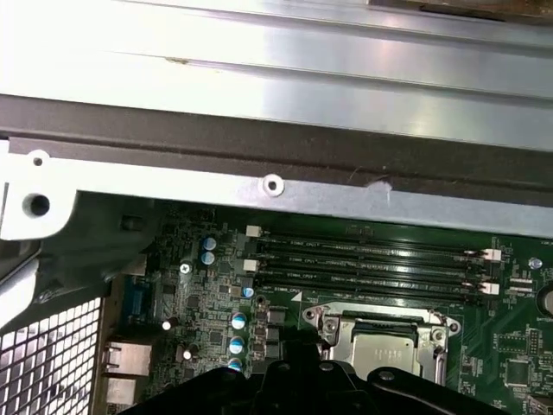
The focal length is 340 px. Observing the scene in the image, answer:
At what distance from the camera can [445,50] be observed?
0.254 m

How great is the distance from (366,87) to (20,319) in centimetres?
24.3

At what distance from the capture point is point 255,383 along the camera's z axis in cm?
10.4

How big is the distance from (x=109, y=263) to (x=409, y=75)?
0.774 feet

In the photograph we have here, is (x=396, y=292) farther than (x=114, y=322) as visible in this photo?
Yes

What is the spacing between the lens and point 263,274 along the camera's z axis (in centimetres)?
21.6

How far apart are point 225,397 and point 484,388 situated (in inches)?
8.02

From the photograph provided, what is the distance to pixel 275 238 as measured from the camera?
218 millimetres

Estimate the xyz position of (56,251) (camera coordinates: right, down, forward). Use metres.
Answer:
(-0.061, 0.011, 0.094)

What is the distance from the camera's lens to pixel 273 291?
21.8cm

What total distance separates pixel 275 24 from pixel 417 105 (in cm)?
12.1

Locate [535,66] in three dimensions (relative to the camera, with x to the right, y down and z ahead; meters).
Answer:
(0.195, -0.110, 0.255)

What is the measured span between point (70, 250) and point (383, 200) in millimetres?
91

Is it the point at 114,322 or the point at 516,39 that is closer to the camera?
the point at 114,322

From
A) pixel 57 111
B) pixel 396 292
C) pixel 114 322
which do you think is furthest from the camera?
pixel 396 292

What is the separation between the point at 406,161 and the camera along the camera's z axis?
0.073 m

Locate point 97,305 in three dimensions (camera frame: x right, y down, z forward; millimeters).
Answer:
(-93, 48, 175)

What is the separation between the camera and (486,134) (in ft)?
0.821

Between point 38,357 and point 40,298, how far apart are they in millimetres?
47

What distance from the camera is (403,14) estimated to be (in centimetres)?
25.4

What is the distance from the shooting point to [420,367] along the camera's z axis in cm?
21.2

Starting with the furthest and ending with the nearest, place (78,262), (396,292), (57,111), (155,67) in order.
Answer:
(155,67) > (396,292) > (78,262) > (57,111)

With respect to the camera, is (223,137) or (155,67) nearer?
(223,137)
